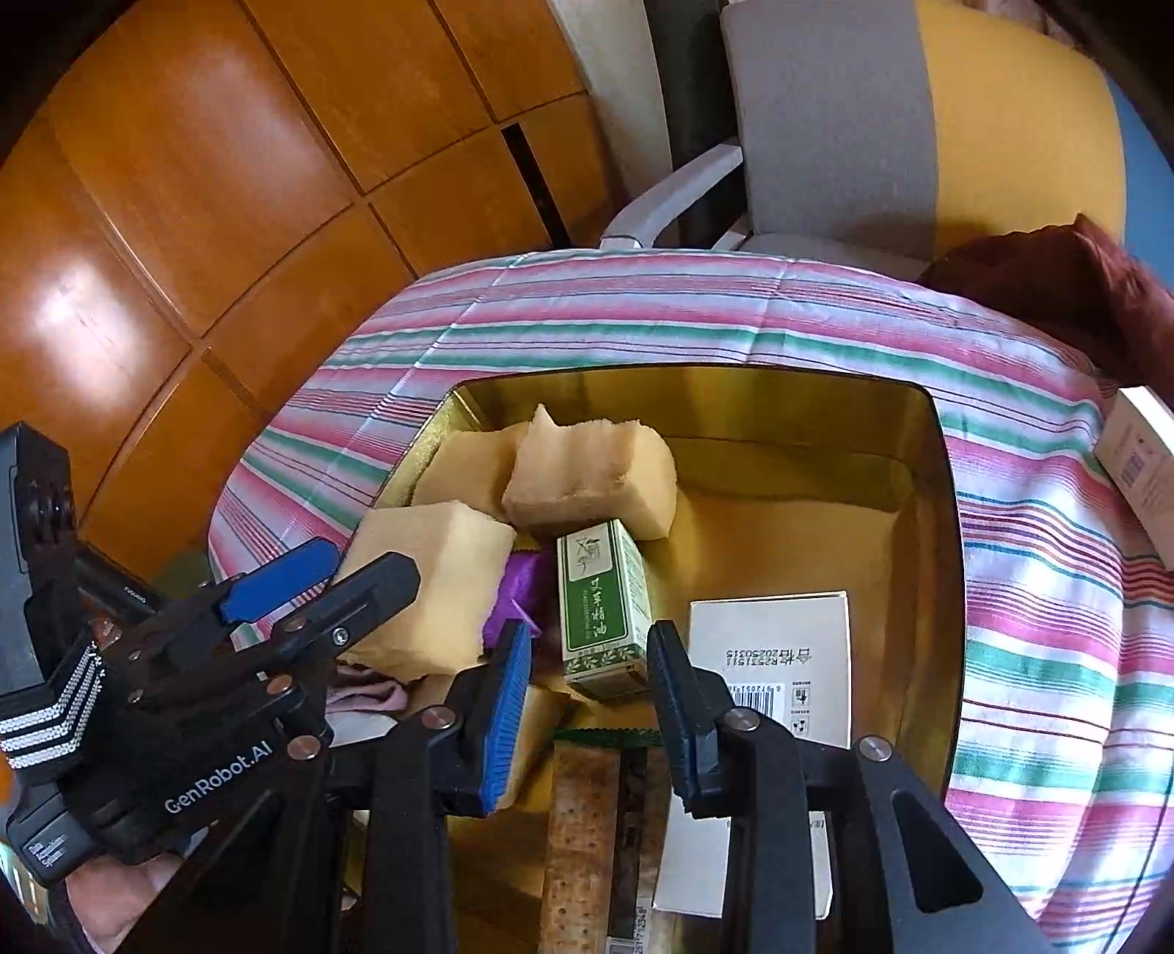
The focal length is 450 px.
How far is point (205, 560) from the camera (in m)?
0.42
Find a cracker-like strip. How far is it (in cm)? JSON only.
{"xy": [580, 830], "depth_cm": 13.6}
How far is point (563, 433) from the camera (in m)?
0.21
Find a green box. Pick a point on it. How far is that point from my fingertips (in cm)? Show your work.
Where the fingertips would meet: pixel (588, 638), depth ≈ 12.9 cm
Green box: pixel (602, 624), depth ≈ 17.0 cm
Ahead = object depth − fingertip depth = 17.0 − 12.9 = 4.1 cm
Right of the fingertips ≈ 0.6 cm
Down from the fingertips ≈ 0.6 cm
Total distance = √(ahead² + right² + down²) = √(4.1² + 0.6² + 0.6²) = 4.2 cm
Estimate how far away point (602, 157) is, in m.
0.97
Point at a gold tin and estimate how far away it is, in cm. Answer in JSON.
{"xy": [698, 379], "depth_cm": 21.3}
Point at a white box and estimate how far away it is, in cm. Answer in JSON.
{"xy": [771, 661], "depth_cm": 11.6}
